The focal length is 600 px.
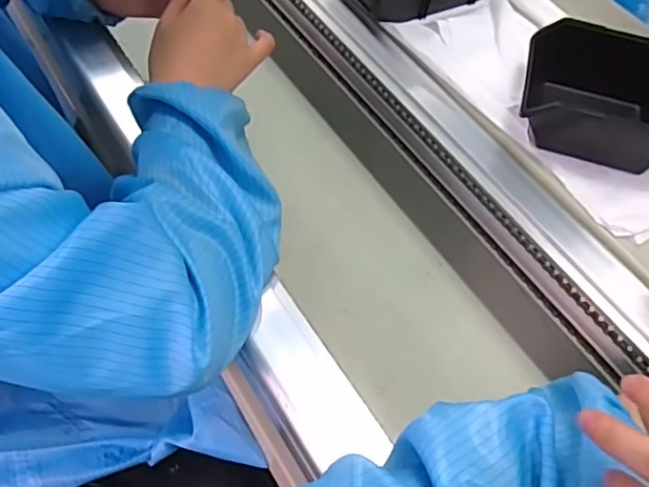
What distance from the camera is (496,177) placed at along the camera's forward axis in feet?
1.74

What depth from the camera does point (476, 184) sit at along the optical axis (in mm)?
527

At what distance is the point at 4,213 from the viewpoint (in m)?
0.27

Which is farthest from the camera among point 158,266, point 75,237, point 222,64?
point 222,64

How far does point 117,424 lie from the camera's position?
0.54 metres

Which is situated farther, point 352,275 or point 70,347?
point 352,275

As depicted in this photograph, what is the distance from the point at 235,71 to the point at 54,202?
9.40 inches

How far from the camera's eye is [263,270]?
0.42 m

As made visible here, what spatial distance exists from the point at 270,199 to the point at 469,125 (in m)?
0.21

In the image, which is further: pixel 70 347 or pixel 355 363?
pixel 355 363

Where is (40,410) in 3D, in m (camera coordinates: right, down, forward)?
(-0.253, 0.149, 0.530)

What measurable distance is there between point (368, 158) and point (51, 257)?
421mm

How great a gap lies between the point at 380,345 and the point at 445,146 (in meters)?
0.19

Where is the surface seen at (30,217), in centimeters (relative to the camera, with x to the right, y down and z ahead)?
(-13.9, -1.2, 28.1)

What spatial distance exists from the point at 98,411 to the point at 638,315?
1.511 ft

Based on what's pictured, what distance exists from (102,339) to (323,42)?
17.16 inches

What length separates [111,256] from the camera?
0.31 metres

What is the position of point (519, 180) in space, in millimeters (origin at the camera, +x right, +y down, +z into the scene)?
(168, -54, 528)

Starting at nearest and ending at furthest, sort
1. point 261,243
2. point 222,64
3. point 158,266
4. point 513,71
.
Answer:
1. point 158,266
2. point 261,243
3. point 222,64
4. point 513,71

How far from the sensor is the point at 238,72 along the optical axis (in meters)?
0.51

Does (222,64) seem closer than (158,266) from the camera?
No

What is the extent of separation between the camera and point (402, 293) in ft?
1.93

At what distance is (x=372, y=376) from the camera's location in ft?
1.75
